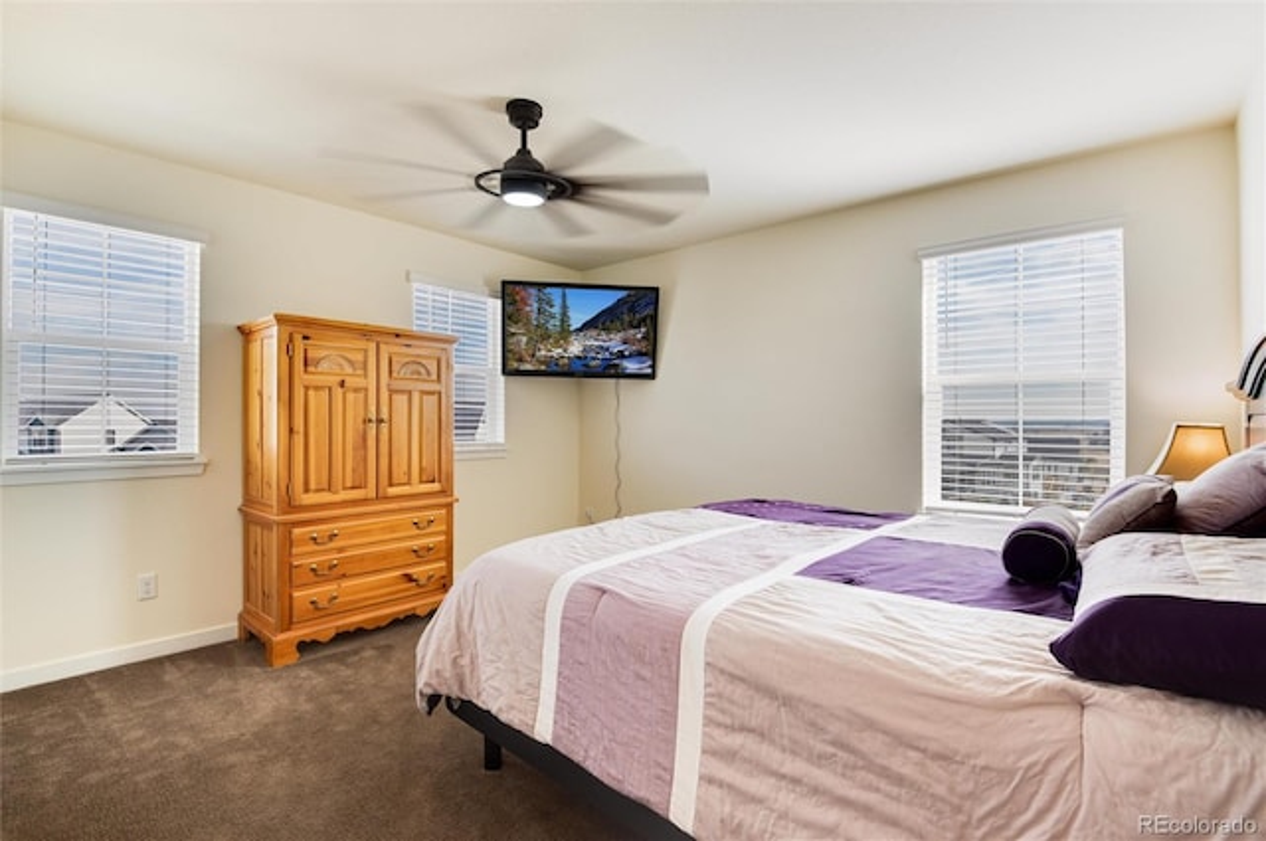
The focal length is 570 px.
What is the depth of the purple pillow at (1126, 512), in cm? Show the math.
Edge pixels: (1080, 527), (1176, 500)
Physical span ≈ 29.0 cm
Span in pixels = √((1176 − 1080)² + (527 − 500)²) = 100 px
Depth = focal length × physical span / span in pixels = 570 × 29.0 / 100 = 165.3 cm
